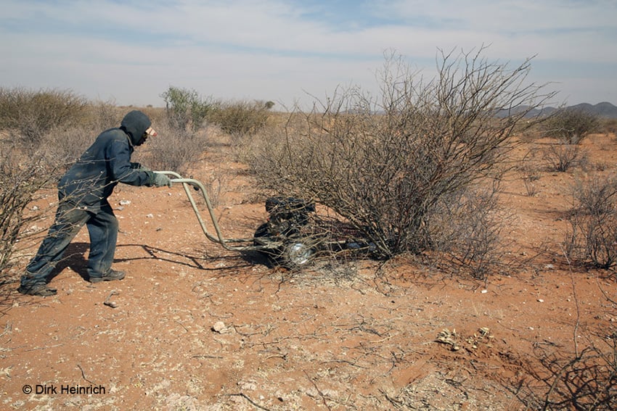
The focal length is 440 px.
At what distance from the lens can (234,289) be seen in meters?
4.62

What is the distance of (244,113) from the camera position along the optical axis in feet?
58.4

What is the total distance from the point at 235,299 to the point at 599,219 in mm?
4497

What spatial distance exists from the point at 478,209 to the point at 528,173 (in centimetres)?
755

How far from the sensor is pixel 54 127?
42.4ft

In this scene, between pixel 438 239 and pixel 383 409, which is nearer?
pixel 383 409

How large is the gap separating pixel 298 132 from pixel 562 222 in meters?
4.94

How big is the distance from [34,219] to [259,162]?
427cm

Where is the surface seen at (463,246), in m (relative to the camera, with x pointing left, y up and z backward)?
(-1.80, -0.47, -5.15)

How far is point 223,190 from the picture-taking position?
29.6ft

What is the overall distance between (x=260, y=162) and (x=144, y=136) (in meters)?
3.47

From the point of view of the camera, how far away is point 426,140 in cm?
461

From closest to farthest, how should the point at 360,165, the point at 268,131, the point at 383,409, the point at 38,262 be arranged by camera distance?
1. the point at 383,409
2. the point at 38,262
3. the point at 360,165
4. the point at 268,131

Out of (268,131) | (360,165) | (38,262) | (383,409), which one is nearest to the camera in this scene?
(383,409)

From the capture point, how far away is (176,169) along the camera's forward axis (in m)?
10.7

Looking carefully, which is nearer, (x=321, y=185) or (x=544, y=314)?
(x=544, y=314)

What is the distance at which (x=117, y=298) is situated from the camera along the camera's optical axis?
4219 millimetres

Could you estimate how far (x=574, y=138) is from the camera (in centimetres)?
1584

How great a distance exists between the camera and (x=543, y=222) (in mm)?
7496

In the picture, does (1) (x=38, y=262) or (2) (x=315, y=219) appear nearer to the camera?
(1) (x=38, y=262)

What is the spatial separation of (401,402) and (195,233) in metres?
4.17

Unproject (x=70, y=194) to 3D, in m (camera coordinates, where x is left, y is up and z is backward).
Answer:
(2.05, 0.09, -3.83)

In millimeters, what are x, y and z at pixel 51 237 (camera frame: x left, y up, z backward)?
(2271, -283, -3934)
